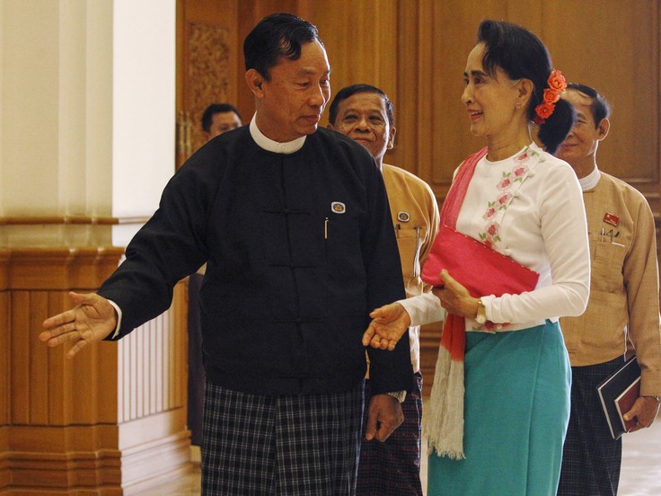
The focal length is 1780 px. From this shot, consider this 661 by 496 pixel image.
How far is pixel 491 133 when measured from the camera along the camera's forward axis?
406cm

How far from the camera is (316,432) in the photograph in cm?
392

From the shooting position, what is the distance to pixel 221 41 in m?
11.9

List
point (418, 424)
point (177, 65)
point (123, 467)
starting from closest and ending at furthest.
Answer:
point (418, 424), point (123, 467), point (177, 65)

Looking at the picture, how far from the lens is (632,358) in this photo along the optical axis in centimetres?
504

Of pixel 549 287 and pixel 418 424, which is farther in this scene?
pixel 418 424

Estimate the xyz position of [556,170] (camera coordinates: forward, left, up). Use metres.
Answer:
(3.86, -0.49, 0.17)

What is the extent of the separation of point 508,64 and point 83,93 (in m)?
3.65

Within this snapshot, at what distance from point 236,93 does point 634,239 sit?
7.21 m

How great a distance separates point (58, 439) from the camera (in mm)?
7279

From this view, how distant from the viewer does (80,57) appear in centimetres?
737

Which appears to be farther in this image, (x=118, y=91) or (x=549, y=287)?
(x=118, y=91)

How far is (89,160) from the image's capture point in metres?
7.42

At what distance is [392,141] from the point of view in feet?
19.1

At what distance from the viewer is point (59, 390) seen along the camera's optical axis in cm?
731

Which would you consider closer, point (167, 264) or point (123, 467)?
point (167, 264)

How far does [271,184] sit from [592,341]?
4.80ft

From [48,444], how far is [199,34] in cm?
488

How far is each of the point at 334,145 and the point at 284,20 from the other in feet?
1.04

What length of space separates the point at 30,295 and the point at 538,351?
149 inches

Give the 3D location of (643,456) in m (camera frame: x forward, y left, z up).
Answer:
(9.42, -1.65, -1.10)

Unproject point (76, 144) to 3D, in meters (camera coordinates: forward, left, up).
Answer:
(7.40, 1.05, 0.43)

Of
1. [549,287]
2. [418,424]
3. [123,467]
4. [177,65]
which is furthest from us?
[177,65]
